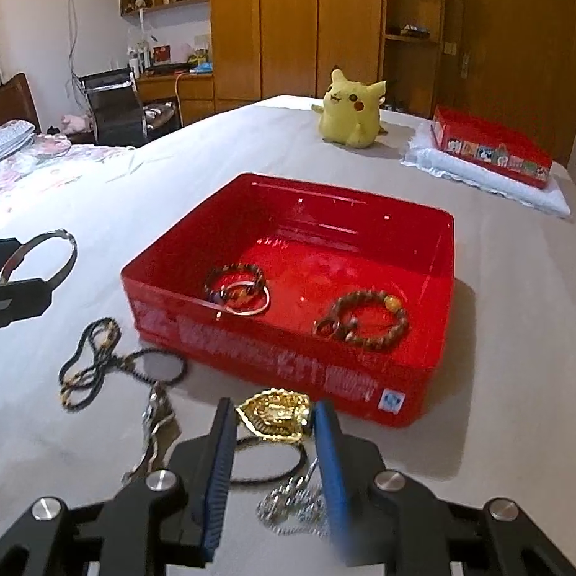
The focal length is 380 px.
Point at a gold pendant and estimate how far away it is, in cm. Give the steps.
Position in the image: (279, 416)
Endpoints: (273, 389), (273, 441)
Apparent span = 441 − 389 = 52 px
Physical span ≈ 1.8 cm
Distance = focal length × physical span ÷ apparent span = 380 × 1.8 ÷ 52 = 13.2 cm
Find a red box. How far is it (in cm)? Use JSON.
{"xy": [320, 242], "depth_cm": 43.8}
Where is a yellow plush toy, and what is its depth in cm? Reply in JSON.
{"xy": [348, 111], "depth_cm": 64.9}
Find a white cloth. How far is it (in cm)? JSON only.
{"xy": [551, 413], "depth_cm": 25.7}
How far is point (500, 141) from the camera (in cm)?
59.0
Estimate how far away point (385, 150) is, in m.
0.714
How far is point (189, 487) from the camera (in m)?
0.079
